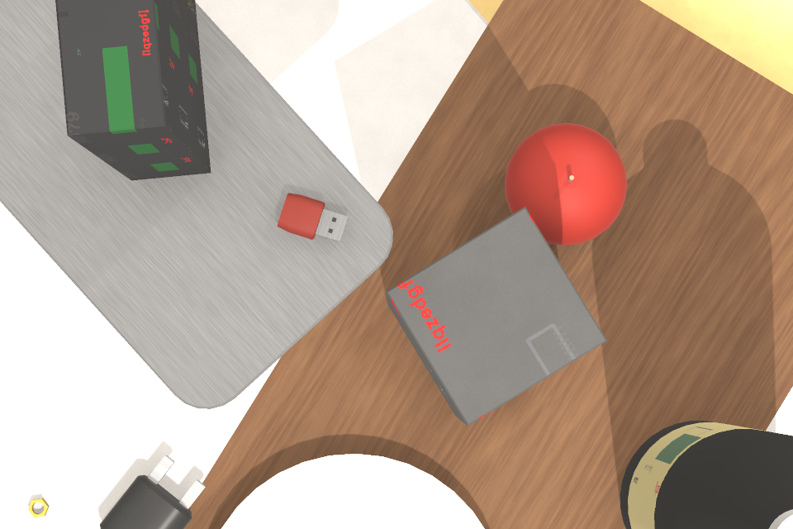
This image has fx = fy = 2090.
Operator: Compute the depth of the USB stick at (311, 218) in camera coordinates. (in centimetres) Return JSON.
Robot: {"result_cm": 94.1}
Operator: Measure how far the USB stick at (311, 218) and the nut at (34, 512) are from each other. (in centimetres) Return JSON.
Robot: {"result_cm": 31.5}
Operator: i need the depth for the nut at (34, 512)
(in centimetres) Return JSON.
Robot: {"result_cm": 116.0}
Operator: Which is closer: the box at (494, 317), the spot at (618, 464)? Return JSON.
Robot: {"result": "box at (494, 317)"}
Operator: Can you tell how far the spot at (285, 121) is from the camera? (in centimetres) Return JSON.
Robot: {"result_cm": 95.2}
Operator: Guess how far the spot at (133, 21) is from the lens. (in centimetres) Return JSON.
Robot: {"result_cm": 76.7}
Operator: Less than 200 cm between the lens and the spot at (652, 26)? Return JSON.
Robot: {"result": true}
